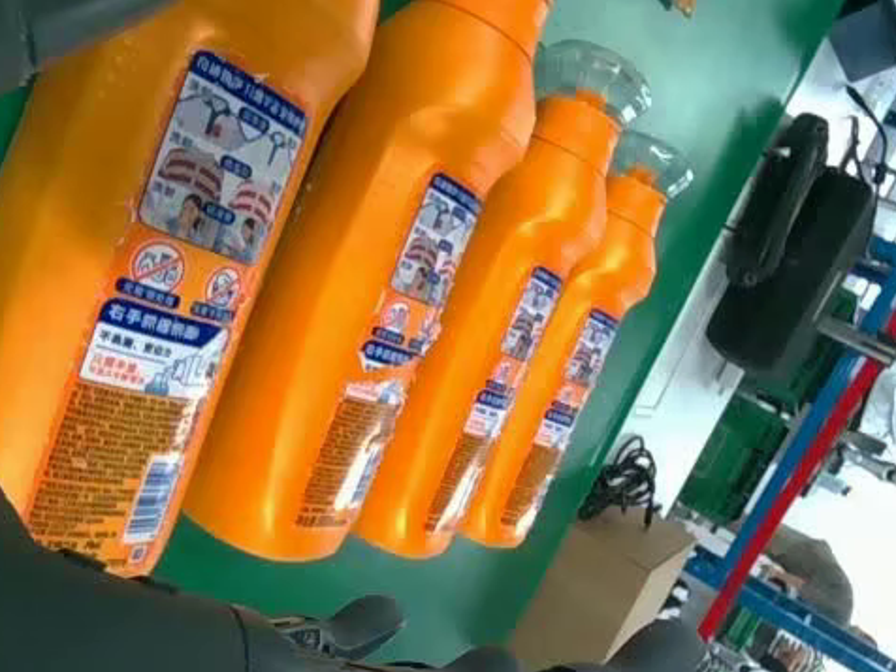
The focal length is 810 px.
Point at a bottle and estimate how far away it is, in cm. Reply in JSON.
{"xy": [543, 223], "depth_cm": 42.4}
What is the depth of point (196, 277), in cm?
24.4
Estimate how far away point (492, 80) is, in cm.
32.2
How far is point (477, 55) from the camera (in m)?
0.32
